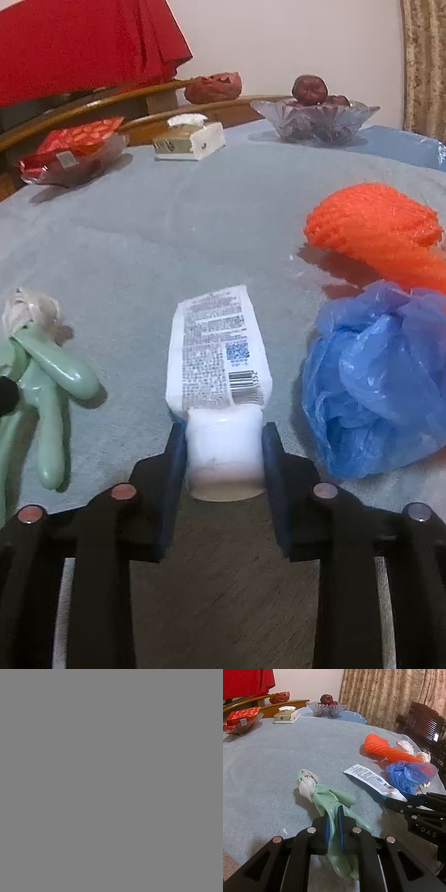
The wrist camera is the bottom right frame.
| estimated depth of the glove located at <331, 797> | 133 millimetres |
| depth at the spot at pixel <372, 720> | 1950 millimetres |
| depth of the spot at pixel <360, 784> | 206 millimetres |
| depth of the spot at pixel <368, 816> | 157 millimetres |
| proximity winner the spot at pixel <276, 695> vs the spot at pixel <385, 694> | The spot at pixel <276, 695> |
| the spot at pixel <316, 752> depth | 271 millimetres |
